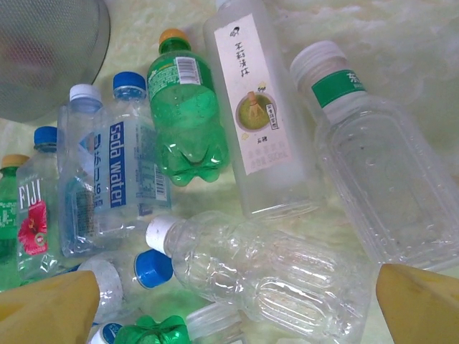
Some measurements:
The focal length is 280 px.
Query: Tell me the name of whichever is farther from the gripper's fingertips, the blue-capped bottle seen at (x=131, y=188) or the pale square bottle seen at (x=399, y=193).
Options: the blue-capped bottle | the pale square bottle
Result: the blue-capped bottle
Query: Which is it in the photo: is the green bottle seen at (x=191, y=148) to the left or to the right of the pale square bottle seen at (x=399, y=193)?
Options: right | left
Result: left
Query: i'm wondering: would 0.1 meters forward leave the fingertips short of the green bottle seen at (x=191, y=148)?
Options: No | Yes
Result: Yes
